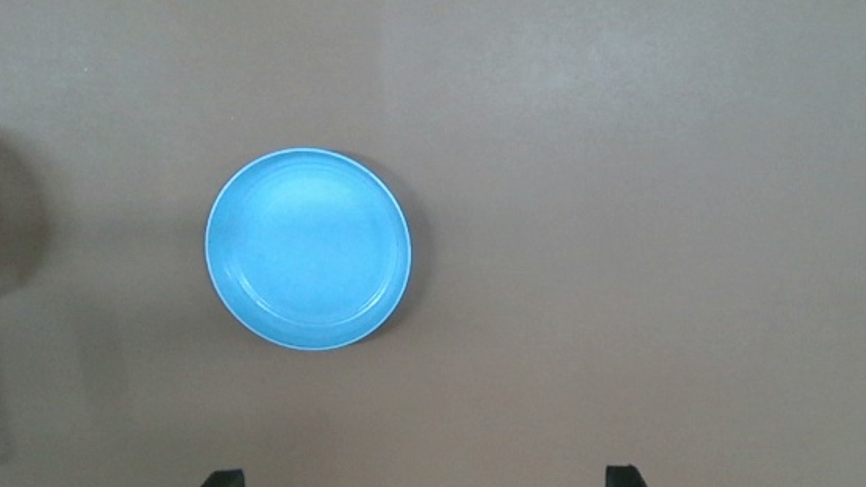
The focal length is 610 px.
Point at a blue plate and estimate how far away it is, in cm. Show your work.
Location: (307, 245)
Opposite edges: (207, 249), (410, 249)
Span in the image = 410 - 207 = 203 px
Actual span ~ 19.6 cm
Depth = focal length * actual span / span in the image = 610 * 19.6 / 203 = 58.9 cm
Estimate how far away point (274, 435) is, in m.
0.65
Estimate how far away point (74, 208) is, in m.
0.60
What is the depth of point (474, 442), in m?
0.65
